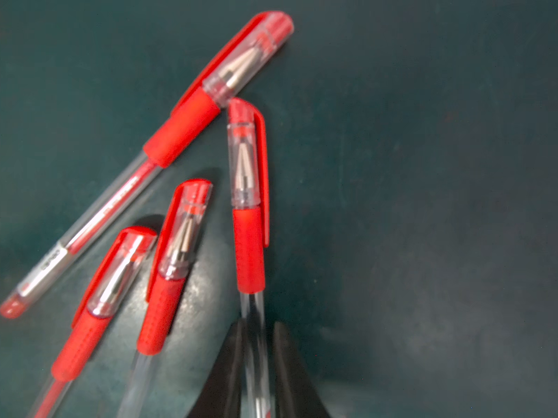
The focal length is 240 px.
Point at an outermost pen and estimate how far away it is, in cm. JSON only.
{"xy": [175, 250], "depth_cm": 8.7}
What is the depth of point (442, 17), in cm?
8.7
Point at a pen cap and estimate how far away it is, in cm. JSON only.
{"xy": [252, 53], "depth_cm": 8.3}
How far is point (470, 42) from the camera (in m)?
0.087
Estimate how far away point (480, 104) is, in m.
0.088
